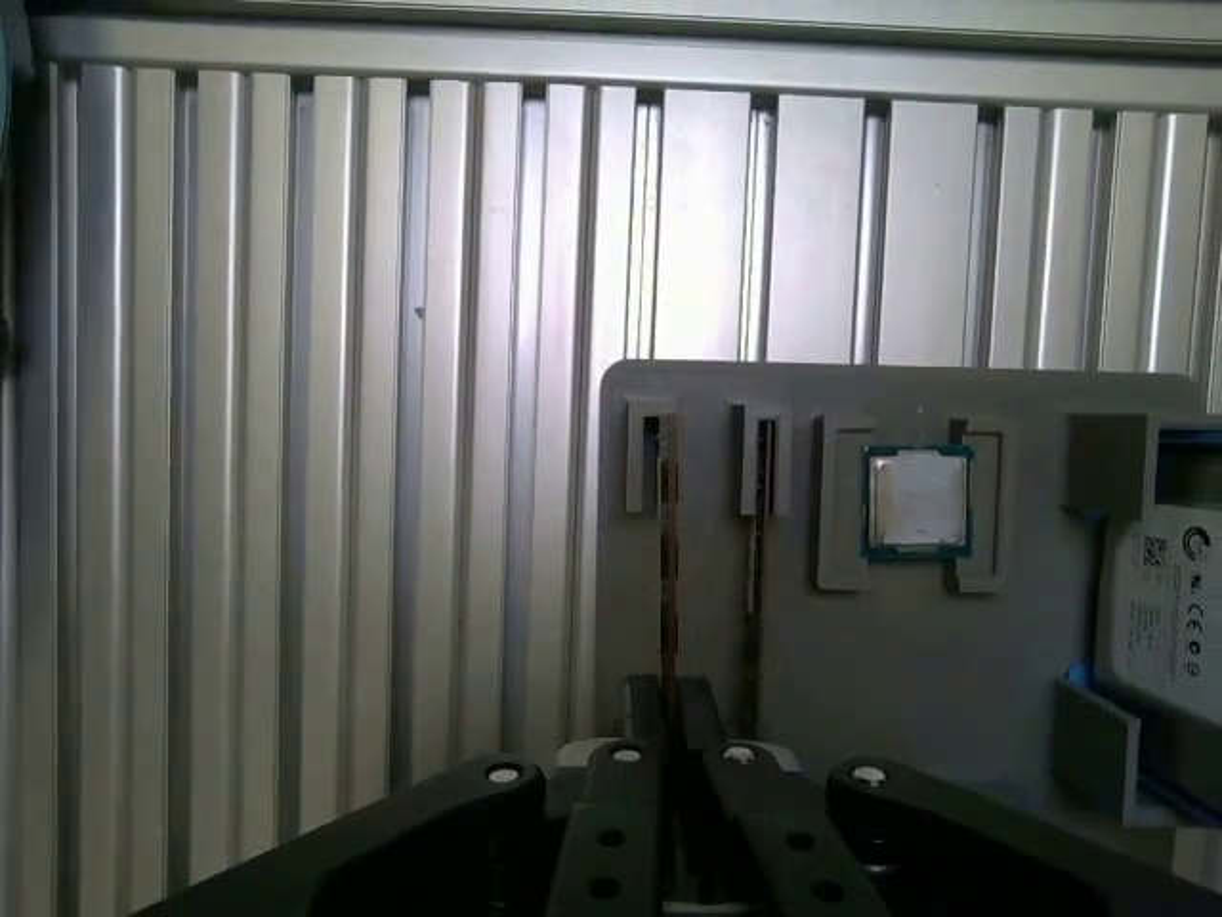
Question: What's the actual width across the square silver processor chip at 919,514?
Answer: ~0.033 m

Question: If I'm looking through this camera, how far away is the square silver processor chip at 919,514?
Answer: ~0.245 m

